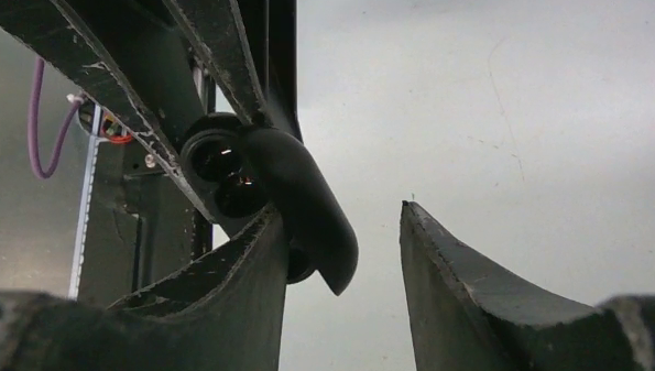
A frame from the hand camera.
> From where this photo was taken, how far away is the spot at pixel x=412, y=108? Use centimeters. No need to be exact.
approximately 49 centimeters
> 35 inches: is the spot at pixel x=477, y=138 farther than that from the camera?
nope
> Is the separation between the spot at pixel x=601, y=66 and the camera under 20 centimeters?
nope
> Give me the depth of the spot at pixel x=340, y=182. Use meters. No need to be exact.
approximately 0.48 meters
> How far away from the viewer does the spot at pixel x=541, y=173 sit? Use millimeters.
approximately 447 millimeters
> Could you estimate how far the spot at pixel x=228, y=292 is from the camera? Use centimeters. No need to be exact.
approximately 8 centimeters
